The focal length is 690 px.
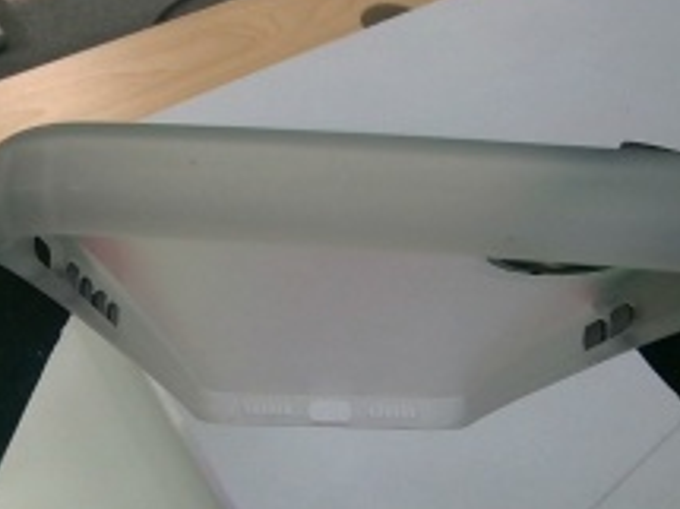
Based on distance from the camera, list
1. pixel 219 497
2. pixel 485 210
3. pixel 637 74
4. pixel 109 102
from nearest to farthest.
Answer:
1. pixel 485 210
2. pixel 219 497
3. pixel 109 102
4. pixel 637 74

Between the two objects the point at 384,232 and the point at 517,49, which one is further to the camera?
the point at 517,49

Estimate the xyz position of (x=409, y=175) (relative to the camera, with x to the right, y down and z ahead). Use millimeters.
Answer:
(6, -7, 63)

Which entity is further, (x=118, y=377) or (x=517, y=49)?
(x=517, y=49)

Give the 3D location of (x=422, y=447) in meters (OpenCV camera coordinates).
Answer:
(0.034, 0.081, 0.295)

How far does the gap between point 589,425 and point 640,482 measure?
0.03 m

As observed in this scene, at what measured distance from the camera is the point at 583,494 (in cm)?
29.3

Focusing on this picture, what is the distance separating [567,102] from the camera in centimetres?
44.7

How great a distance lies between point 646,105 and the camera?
455 mm

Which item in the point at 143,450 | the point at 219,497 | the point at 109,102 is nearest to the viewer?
the point at 219,497

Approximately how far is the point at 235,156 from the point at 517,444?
27.0 centimetres

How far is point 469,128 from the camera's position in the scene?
0.42 m

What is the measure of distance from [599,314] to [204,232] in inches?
2.33

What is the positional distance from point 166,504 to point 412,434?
0.348 ft

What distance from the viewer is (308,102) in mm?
417

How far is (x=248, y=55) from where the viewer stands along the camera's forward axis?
0.47 meters

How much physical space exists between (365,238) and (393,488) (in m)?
0.24

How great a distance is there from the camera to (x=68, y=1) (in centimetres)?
149.7

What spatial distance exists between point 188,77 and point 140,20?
116.5 cm

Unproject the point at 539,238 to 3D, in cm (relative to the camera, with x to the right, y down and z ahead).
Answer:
(1.8, -0.1, 6.5)

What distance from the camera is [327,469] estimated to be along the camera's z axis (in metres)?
0.28

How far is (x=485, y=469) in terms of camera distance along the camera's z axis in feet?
0.96
